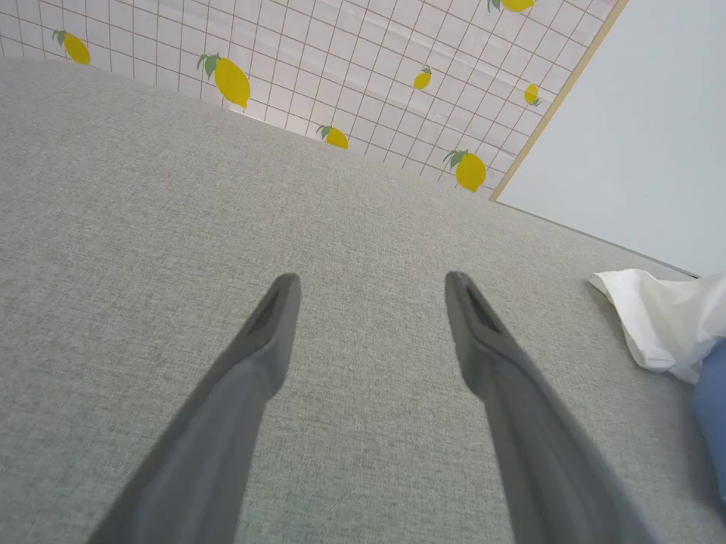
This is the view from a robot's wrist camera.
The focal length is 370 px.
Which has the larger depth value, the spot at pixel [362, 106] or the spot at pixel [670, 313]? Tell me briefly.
The spot at pixel [362, 106] is further.
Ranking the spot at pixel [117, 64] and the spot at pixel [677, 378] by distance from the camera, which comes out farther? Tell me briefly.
Looks like the spot at pixel [117, 64].
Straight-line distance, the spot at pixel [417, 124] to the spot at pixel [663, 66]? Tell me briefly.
Roughly 25.1 inches.
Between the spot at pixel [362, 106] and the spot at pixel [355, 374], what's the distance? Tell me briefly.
Around 30.3 inches, point to point.
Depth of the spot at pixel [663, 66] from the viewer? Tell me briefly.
I'd estimate 34.5 inches.
